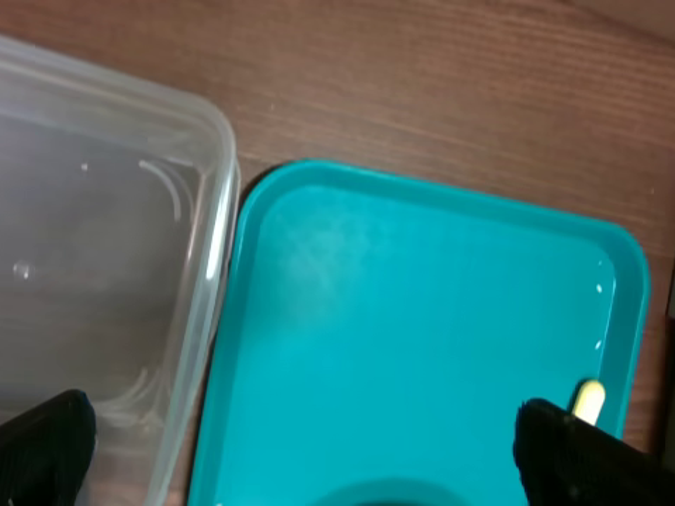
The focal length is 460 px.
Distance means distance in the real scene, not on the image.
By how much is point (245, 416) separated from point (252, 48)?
228mm

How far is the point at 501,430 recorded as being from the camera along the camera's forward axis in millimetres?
335

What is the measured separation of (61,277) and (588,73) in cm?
38.0

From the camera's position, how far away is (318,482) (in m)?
0.298

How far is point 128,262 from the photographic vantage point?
25.8 centimetres

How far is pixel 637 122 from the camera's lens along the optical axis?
0.358 m

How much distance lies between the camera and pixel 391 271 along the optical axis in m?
0.305

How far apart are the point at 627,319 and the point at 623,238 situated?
0.201ft

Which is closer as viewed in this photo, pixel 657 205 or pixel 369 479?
pixel 369 479

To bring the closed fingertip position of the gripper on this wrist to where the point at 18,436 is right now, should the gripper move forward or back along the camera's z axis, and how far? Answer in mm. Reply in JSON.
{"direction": "back", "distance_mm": 27}

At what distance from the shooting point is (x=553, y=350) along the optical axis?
0.343 metres

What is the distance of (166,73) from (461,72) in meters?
0.192

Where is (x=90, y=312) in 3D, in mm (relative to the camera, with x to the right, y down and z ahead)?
(-143, 35, 254)

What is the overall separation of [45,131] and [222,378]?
0.571ft

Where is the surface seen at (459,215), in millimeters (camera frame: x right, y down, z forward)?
(82, -25, 317)

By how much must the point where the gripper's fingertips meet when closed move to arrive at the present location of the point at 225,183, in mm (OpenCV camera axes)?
(-36, -61, 80)

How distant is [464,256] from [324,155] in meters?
0.119

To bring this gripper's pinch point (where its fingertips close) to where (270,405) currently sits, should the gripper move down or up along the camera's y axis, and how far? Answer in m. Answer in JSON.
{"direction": "down", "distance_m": 0.063}

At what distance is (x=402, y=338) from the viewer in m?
0.310

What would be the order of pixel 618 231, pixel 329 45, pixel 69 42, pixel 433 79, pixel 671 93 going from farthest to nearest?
1. pixel 671 93
2. pixel 618 231
3. pixel 433 79
4. pixel 329 45
5. pixel 69 42

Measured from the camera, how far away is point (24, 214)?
0.242 meters

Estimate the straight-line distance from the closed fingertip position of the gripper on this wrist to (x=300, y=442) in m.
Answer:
0.219

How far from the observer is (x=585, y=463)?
7.6cm

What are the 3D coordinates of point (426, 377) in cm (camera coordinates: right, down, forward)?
(6.0, 8.5, 31.6)

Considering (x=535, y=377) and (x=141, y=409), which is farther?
(x=535, y=377)

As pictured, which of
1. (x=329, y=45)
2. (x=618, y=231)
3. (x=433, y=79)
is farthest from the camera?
(x=618, y=231)

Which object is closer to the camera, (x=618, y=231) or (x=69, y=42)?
(x=69, y=42)
